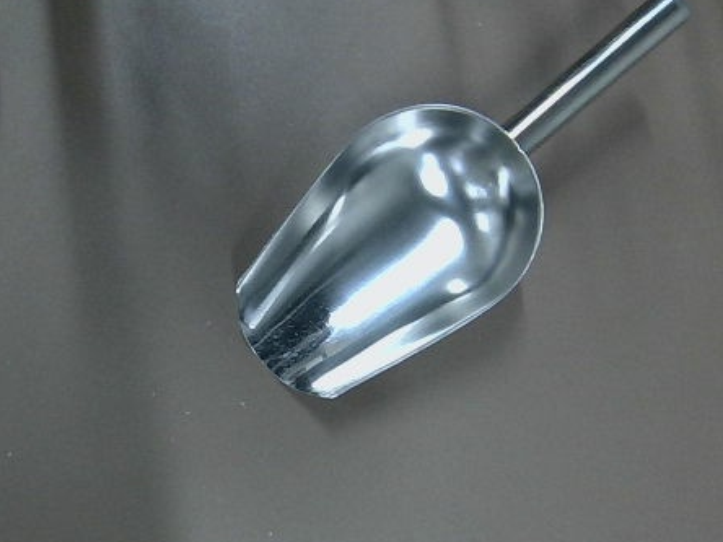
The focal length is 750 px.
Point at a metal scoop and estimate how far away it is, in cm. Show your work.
Pixel: (417, 230)
Edge pixels: (425, 107), (527, 270)
Size in pixels = sqrt((527 - 425)**2 + (270 - 107)**2) = 192 px
Real size ~ 8.4 cm
Depth = focal length * real size / size in pixels = 750 * 8.4 / 192 = 32.8 cm
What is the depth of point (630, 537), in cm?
35.5
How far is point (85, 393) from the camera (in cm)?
36.1
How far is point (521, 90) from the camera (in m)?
0.37
